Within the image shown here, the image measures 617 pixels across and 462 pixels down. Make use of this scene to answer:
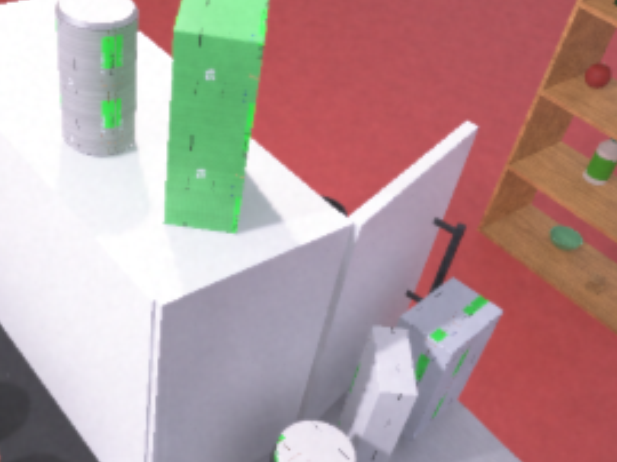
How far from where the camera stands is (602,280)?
227.9 centimetres

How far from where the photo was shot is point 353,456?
743 mm

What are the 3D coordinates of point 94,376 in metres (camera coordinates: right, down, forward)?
(-0.205, 0.139, 0.729)

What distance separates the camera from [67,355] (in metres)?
0.774

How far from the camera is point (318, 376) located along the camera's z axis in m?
0.816

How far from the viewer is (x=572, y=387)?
1998mm

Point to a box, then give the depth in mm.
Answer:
(213, 99), 570 mm

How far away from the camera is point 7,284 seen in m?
0.853

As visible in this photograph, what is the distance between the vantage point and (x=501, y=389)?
1948mm

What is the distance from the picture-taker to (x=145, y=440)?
682mm
